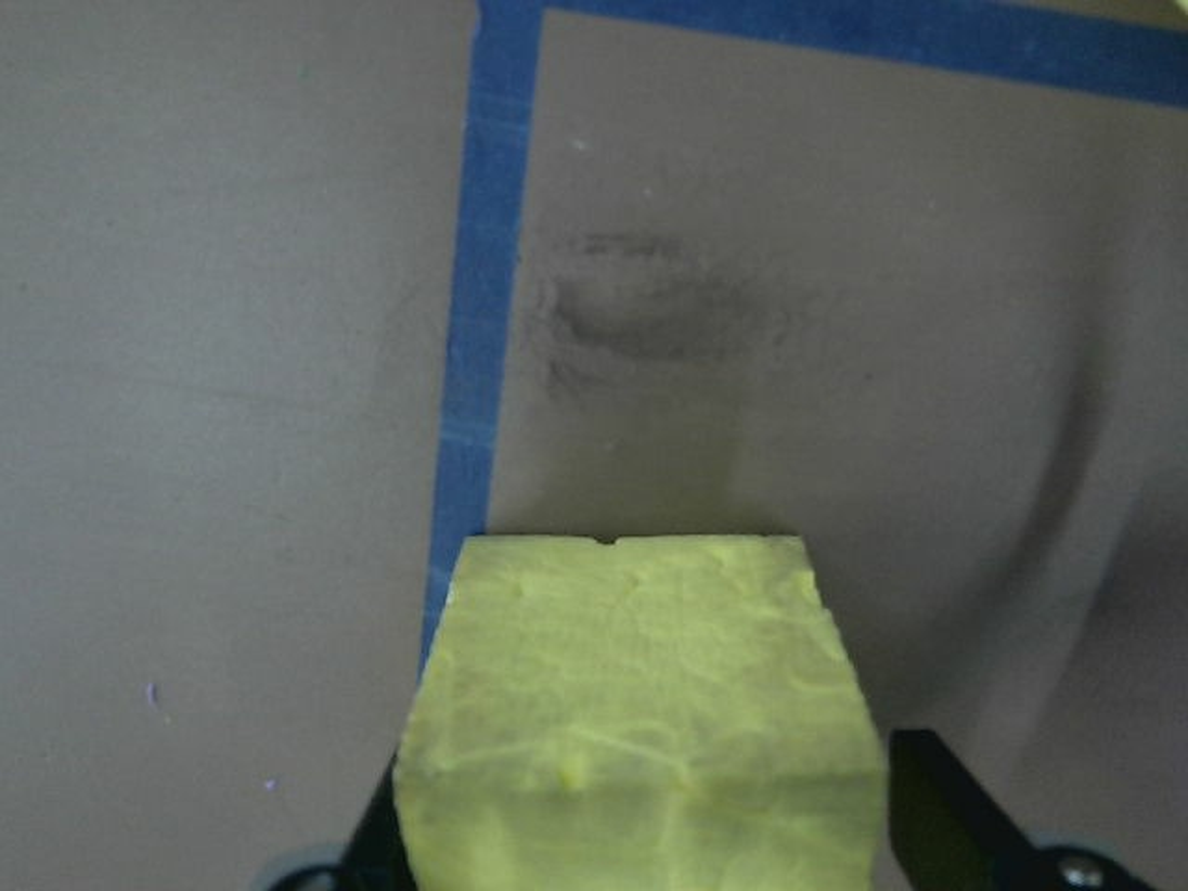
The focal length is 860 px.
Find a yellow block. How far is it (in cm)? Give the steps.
Pixel: (641, 719)
Edges: (413, 713), (867, 713)
Size in pixels = 867 - 413 = 454 px
True size: about 6.0 cm
Distance from the camera = focal length * true size / size in pixels = 860 * 6.0 / 454 = 11.4 cm
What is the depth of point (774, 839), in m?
0.11
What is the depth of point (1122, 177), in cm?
13.4
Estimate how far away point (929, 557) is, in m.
0.16
